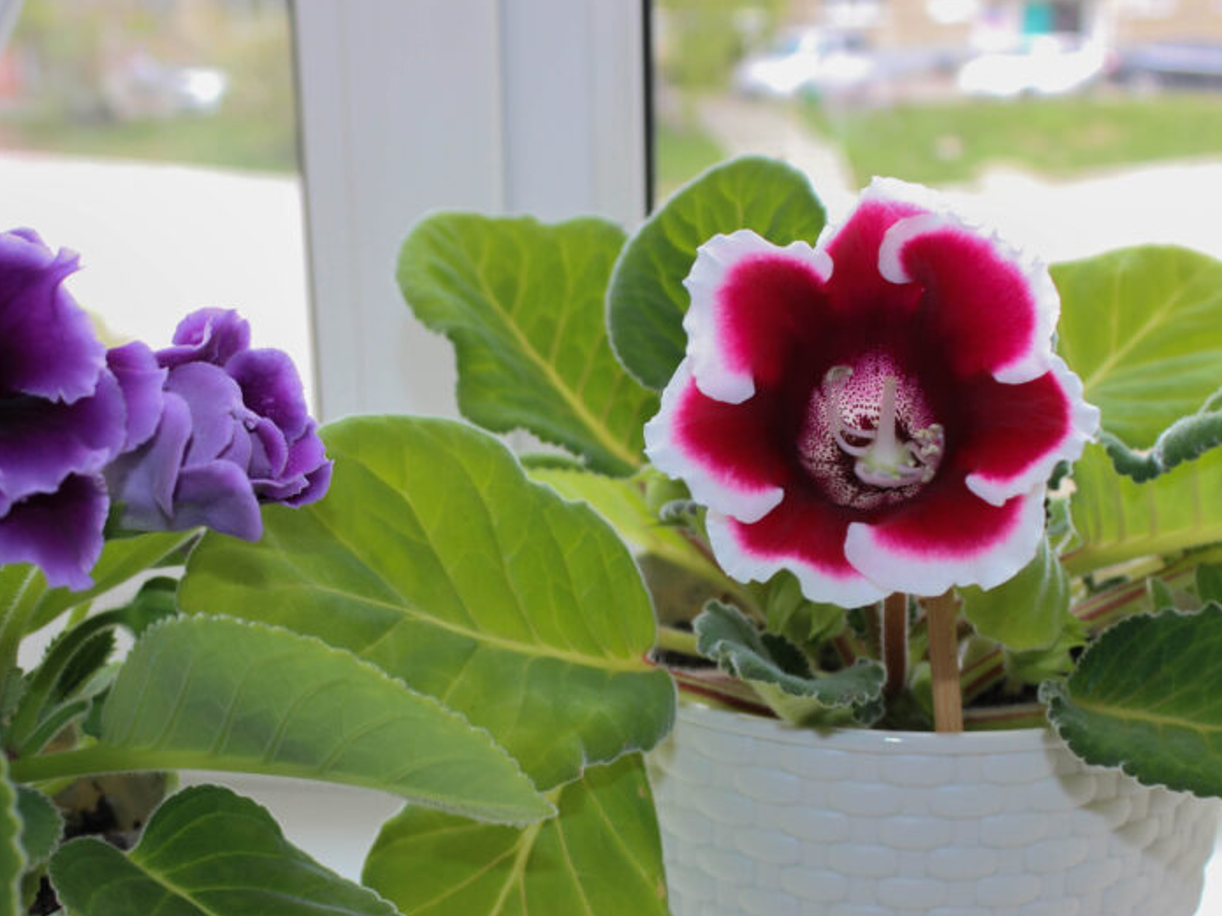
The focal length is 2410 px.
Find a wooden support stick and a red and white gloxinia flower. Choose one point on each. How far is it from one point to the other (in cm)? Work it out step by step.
Wooden support stick: at (943, 663), depth: about 52.7 cm
Red and white gloxinia flower: at (872, 401), depth: about 50.9 cm
Difference across the image: about 5.8 cm
Depth difference = 52.7 - 50.9 = 1.8 cm
Straight-line distance = sqrt(difference across the image^2 + depth difference^2) = sqrt(5.8^2 + 1.8^2) = 6.1 cm
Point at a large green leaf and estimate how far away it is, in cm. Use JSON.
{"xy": [290, 721], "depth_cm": 45.9}
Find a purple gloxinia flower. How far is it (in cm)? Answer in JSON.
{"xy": [215, 431], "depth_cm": 46.2}
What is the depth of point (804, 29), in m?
0.769
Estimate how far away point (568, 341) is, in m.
0.600
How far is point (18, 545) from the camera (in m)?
0.431
